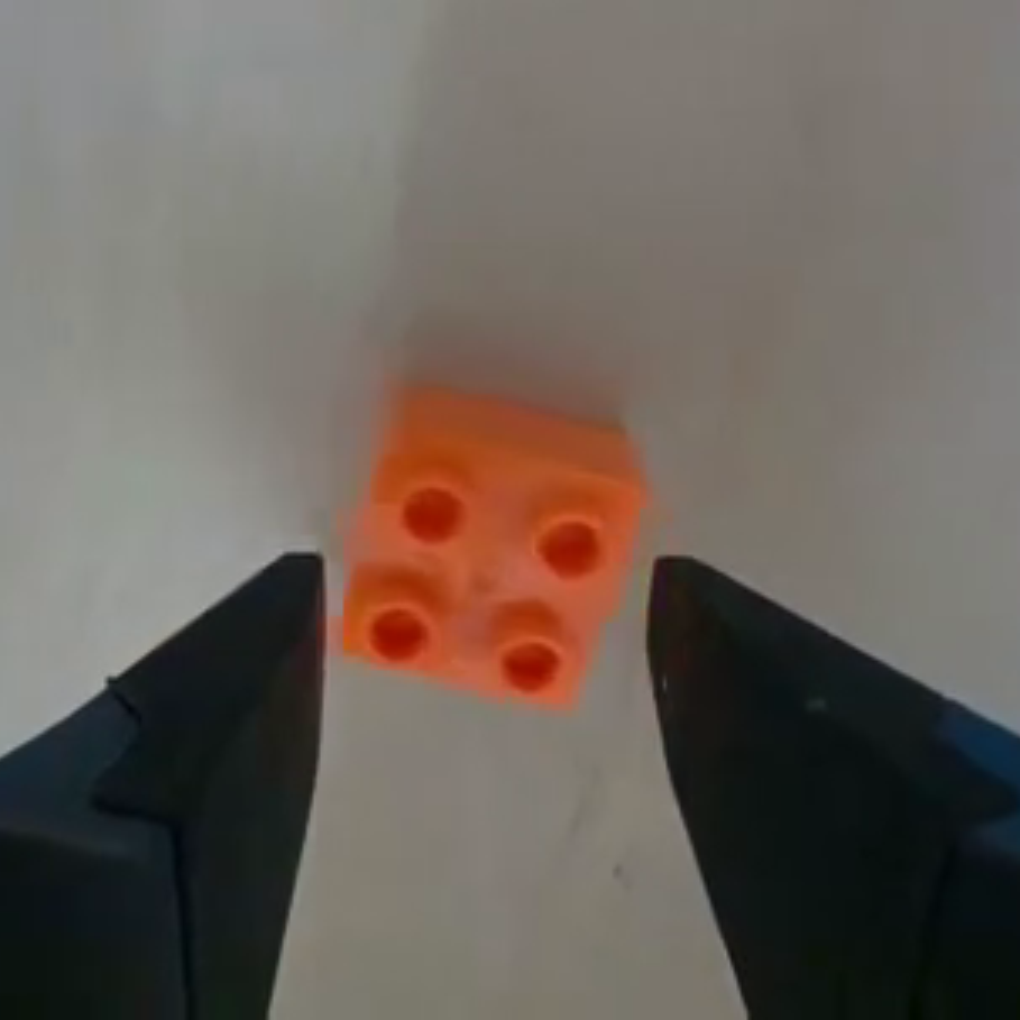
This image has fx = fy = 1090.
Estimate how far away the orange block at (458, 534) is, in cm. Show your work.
Real size ≈ 3.3 cm
Opposite edges: (358, 506), (624, 581)
Size in pixels = √((624 - 358)² + (581 - 506)²) = 276 px
Distance = focal length · real size / size in pixels = 1090 · 3.3 / 276 = 13.0 cm
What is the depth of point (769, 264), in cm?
14.0
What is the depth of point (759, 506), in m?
0.151
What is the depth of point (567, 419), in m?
0.147
